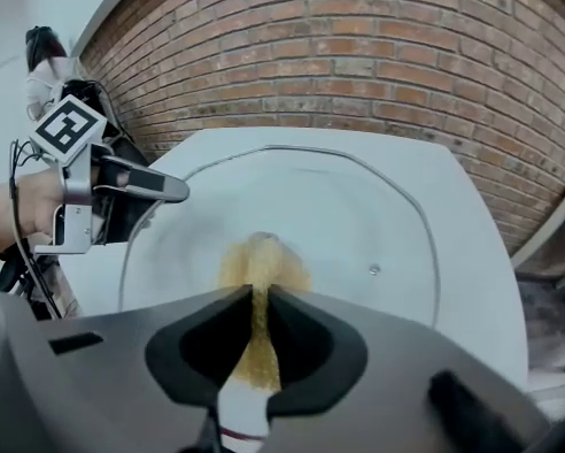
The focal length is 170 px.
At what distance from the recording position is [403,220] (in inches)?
9.64

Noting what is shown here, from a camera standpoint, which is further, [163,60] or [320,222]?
[163,60]

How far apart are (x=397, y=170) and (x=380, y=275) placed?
0.234 metres

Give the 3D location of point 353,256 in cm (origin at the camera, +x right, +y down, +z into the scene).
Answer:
(9.0, 4.0, 22.0)

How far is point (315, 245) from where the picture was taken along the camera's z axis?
23.3 cm

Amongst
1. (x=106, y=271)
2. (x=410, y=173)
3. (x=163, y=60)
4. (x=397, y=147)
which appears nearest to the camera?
(x=106, y=271)

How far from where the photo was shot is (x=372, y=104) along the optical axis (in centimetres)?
43.1

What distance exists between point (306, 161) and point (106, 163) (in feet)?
1.126

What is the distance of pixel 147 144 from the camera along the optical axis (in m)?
0.903

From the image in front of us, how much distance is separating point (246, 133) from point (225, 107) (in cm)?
24.6

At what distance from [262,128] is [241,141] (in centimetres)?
10.8

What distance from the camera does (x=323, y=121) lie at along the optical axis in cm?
52.3

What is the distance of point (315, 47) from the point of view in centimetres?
34.5

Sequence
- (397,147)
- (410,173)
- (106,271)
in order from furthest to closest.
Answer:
(397,147), (410,173), (106,271)

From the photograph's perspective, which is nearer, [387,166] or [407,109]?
[387,166]

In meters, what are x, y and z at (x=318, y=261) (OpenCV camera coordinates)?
(0.045, 0.044, 0.220)

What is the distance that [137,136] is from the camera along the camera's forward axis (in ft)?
2.857

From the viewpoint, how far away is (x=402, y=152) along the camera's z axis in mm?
356

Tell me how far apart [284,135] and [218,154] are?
19.4cm

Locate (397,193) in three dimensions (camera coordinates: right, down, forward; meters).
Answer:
(0.204, -0.052, 0.278)

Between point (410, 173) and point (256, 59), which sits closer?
point (410, 173)

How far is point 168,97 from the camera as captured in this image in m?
0.587

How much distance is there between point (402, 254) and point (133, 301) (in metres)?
0.375
